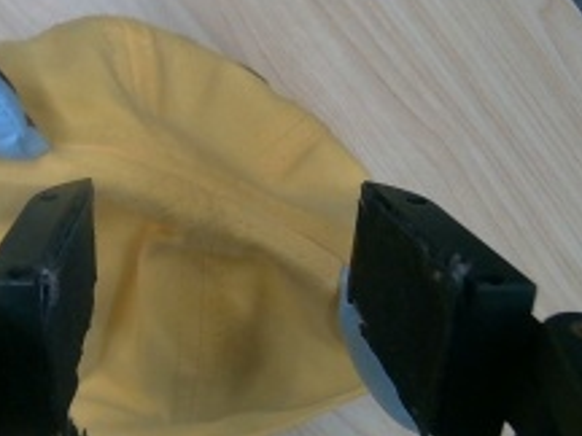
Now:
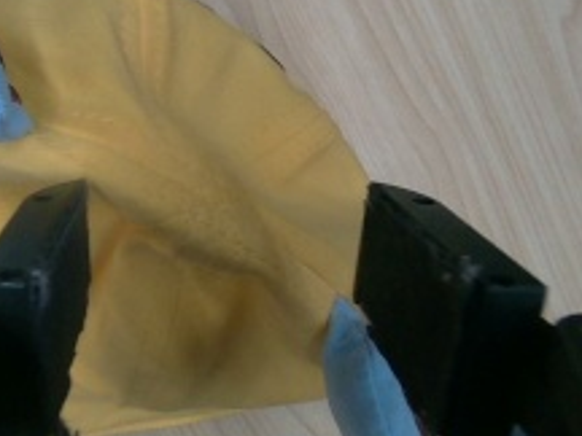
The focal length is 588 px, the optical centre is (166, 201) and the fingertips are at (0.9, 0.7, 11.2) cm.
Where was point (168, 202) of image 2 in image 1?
[170, 192]
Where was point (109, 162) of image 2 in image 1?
[115, 166]
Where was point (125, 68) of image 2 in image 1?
[121, 91]
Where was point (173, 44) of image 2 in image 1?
[162, 68]
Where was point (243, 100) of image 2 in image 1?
[235, 111]
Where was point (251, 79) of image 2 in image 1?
[239, 92]
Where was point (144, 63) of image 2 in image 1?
[137, 85]
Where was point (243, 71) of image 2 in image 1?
[230, 86]
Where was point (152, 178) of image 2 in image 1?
[154, 174]
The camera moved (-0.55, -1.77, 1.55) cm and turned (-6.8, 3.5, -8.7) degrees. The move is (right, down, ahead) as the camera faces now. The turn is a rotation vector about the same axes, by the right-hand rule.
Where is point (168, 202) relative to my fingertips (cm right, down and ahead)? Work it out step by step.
Same point in image 1: (170, 192)
Lens distortion: small
Corrected for the turn = (170, 192) rotated by (6.8, -3.5, 8.7) degrees = (141, 120)
Parallax in y = 120 - 202 = -82 px
Pixels from centre = 120 - 201 = -81 px
Depth = (focal length * move down - pixels from centre * move ahead) / parallax = (588 * (-1.77) - (-81) * 1.55) / (-82) = (-1040.76 - (-125.55)) / (-82) = -915.21 / (-82) = 11.2 cm
Right of the camera = (x - centre x) * depth / focal length = (168 - 166) * 11.2 / 588 = 0.0 cm
Down from the camera = (y - centre y) * depth / focal length = (202 - 201) * 11.2 / 588 = 0.0 cm
Offset = (right, down, depth) - fingertips = (0.0, 0.0, 11.2) - (0.9, 0.7, 11.2) = (-0.9, -0.7, 0.0) cm
Is that point where the fingertips would close? yes
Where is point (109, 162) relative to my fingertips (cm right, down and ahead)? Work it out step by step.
Same point in image 1: (115, 166)
Lens distortion: small
Corrected for the turn = (115, 166) rotated by (6.8, -3.5, 8.7) degrees = (89, 85)
Parallax in y = 85 - 162 = -77 px
Pixels from centre = 85 - 201 = -116 px
Depth = (focal length * move down - pixels from centre * move ahead) / parallax = (588 * (-1.77) - (-116) * 1.55) / (-77) = (-1040.76 - (-179.8)) / (-77) = -860.96 / (-77) = 11.2 cm
Right of the camera = (x - centre x) * depth / focal length = (109 - 166) * 11.2 / 588 = -1.1 cm
Down from the camera = (y - centre y) * depth / focal length = (162 - 201) * 11.2 / 588 = -0.7 cm
Offset = (right, down, depth) - fingertips = (-1.1, -0.7, 11.2) - (0.9, 0.7, 11.2) = (-2.0, -1.4, 0.0) cm
Is that point where the fingertips would close? maybe
